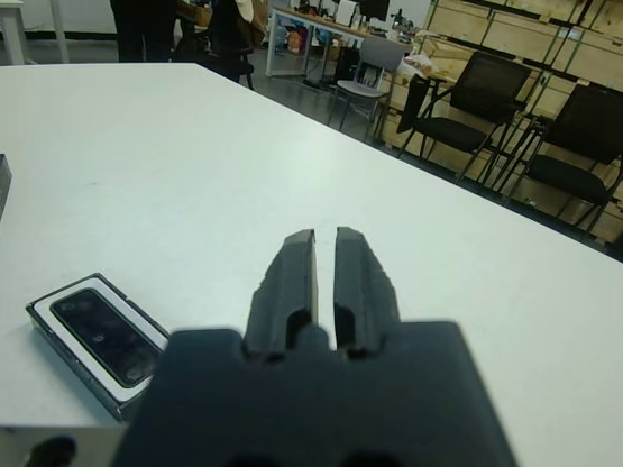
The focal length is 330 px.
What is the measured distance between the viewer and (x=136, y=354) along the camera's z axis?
0.679 ft

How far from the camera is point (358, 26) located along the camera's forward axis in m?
3.492

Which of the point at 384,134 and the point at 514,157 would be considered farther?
the point at 384,134

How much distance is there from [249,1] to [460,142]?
146.5cm

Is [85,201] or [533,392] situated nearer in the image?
[533,392]

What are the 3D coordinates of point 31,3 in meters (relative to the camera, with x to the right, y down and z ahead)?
(-2.554, -2.099, 3.111)

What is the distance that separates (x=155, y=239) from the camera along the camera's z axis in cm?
32.8

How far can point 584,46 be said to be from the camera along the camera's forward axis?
2049 mm

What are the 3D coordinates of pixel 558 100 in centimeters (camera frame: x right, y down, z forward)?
(164.3, -88.6, 218.8)

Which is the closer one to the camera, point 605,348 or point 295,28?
point 605,348

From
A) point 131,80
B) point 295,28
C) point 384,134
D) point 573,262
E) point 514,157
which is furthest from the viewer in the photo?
point 295,28

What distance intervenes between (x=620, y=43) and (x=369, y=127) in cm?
171.6

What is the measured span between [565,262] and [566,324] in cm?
15.1

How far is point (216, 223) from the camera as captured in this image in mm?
366

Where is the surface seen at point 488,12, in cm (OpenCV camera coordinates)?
(125.8, -156.4, 237.6)

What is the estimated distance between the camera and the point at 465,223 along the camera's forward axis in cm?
48.5

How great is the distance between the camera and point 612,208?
2112mm

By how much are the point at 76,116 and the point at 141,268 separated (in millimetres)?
363

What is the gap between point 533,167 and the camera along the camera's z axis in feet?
6.407

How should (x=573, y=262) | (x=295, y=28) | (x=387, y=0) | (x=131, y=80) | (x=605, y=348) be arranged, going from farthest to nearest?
(x=295, y=28)
(x=387, y=0)
(x=131, y=80)
(x=573, y=262)
(x=605, y=348)

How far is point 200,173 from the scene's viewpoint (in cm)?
44.8

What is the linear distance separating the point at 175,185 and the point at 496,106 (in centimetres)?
246.5

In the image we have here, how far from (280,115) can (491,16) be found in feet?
8.171
